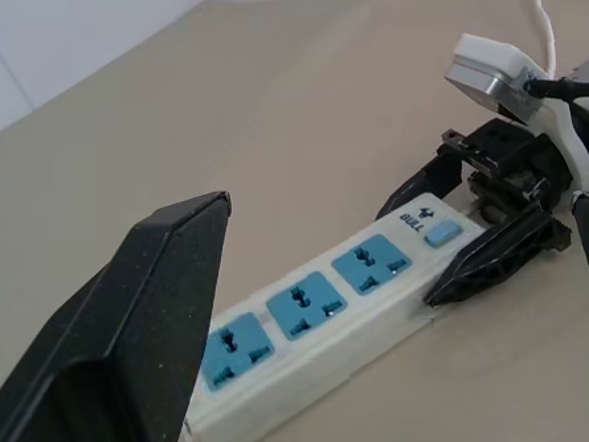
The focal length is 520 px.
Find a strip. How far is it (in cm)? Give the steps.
Position in the image: (324, 320)
Endpoints: (294, 270), (360, 368)
Size in pixels = sqrt((360 - 294)**2 + (368 - 270)**2) = 118 px
Actual size ~ 6.5 cm
Depth = focal length * actual size / size in pixels = 520 * 6.5 / 118 = 28.6 cm
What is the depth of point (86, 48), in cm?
75.3
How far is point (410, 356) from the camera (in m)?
0.275
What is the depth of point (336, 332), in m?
0.261
